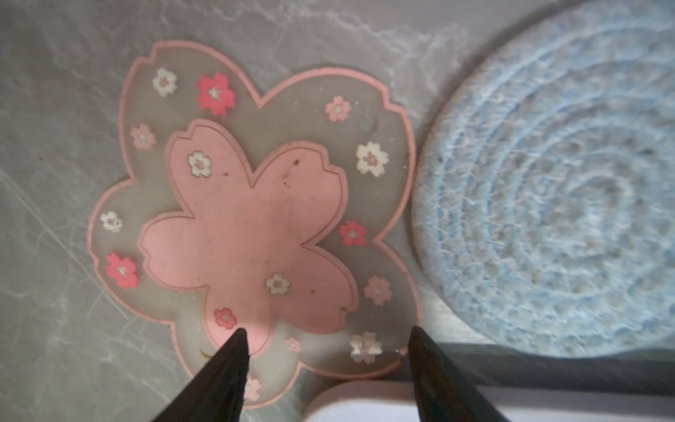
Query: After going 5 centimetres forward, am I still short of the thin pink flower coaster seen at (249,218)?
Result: no
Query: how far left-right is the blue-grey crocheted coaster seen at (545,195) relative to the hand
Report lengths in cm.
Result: right by 7.2 centimetres
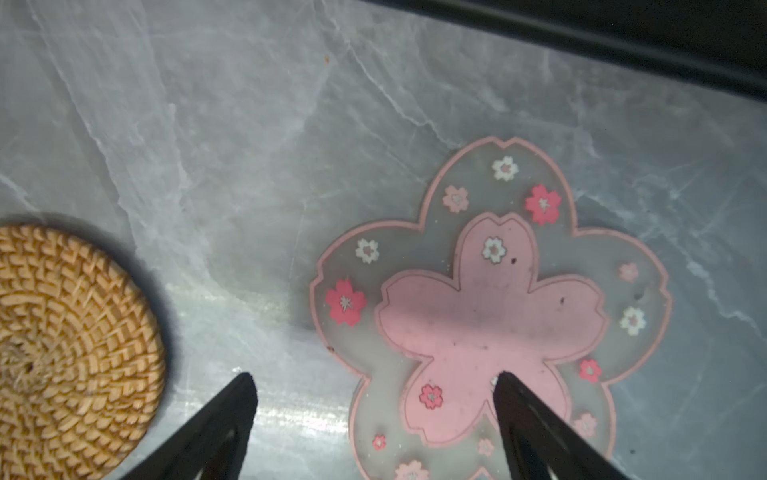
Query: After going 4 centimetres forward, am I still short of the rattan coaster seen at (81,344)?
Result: no
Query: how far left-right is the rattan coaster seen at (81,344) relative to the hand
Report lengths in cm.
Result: left by 12.0 centimetres
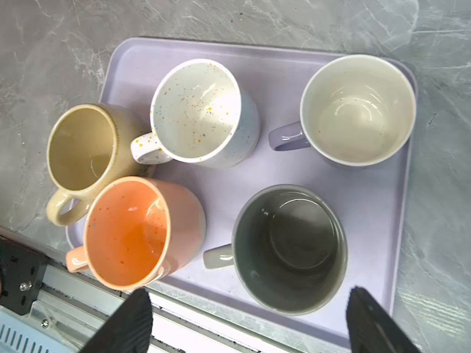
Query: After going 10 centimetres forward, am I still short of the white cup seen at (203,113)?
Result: yes
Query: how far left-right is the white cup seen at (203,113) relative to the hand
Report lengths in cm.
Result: left by 4.9 centimetres
